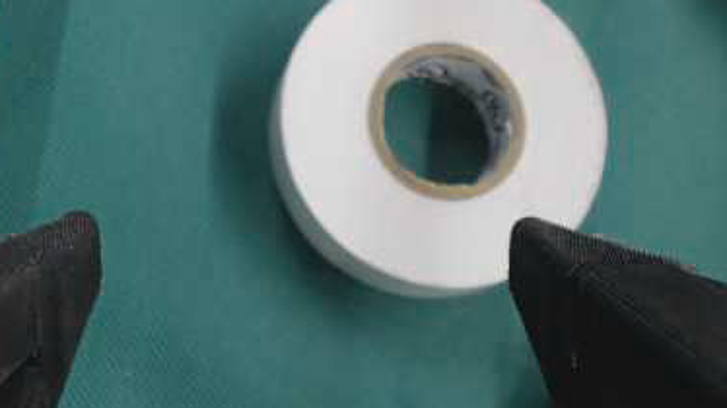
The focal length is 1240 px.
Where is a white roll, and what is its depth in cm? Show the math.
Position in the image: (453, 26)
Opposite edges: (302, 228), (566, 26)
Span in pixels = sqrt((566 - 302)^2 + (228 - 26)^2) = 332 px
Real span ≈ 7.8 cm
Distance = focal length * real span / span in pixels = 1240 * 7.8 / 332 = 29.1 cm
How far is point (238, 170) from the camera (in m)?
0.28
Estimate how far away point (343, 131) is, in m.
0.27
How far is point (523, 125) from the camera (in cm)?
28.0
